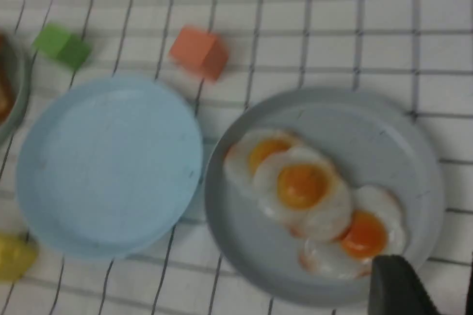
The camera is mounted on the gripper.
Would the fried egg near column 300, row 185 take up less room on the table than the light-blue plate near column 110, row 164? Yes
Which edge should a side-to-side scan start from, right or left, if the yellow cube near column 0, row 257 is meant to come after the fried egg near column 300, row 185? Right
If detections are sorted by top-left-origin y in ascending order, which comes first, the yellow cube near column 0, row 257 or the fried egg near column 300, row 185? The fried egg
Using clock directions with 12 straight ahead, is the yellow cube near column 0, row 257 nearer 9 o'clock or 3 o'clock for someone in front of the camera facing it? 3 o'clock
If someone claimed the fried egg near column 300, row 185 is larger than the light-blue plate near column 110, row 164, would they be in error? Yes
